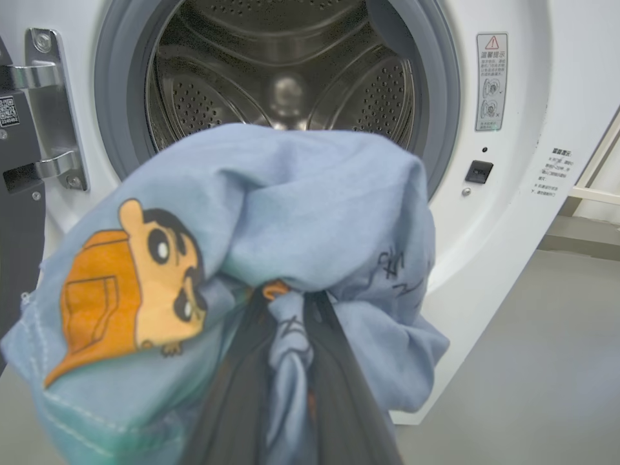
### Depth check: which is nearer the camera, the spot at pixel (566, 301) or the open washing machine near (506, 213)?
the open washing machine near (506, 213)

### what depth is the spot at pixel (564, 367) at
~731 millimetres

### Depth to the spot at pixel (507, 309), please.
~870 millimetres

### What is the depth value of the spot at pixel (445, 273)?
~356 millimetres

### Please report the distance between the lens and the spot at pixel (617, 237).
~1292 millimetres

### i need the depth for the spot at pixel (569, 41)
~239 millimetres

